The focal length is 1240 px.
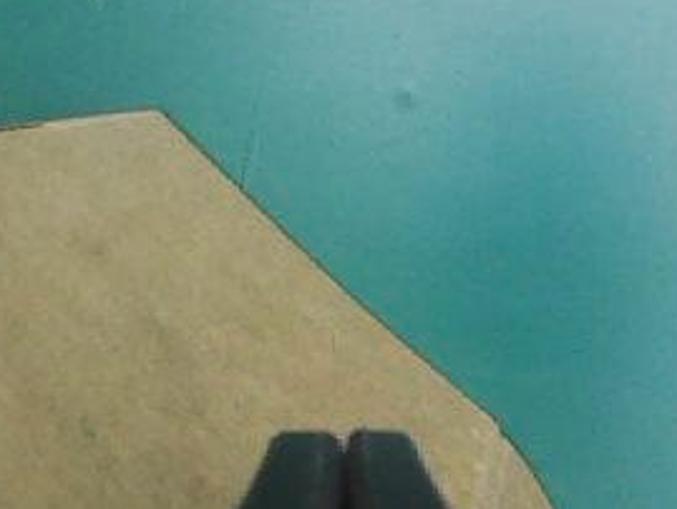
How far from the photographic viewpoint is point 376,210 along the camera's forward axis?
26.6cm

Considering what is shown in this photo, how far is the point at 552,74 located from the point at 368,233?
0.168 ft

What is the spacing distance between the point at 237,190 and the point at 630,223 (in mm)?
84

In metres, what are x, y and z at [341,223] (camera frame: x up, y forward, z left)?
(0.007, 0.268, -0.001)

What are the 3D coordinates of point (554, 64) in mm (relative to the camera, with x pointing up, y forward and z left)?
(39, 256, -45)

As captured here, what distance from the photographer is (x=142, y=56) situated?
271 mm

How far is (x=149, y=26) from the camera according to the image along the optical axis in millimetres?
270

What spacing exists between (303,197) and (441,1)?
5.1 centimetres

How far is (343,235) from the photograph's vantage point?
26.8cm

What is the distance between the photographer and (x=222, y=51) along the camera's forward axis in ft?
0.879

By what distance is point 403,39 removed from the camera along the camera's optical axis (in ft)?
0.855

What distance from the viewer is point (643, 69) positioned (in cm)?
25.3

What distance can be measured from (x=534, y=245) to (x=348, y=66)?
5.5 centimetres

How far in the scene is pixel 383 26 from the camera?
0.856 feet

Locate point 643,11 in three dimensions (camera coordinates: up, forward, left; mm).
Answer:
(49, 251, -62)

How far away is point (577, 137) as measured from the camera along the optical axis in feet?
0.843

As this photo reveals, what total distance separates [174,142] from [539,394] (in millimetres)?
94
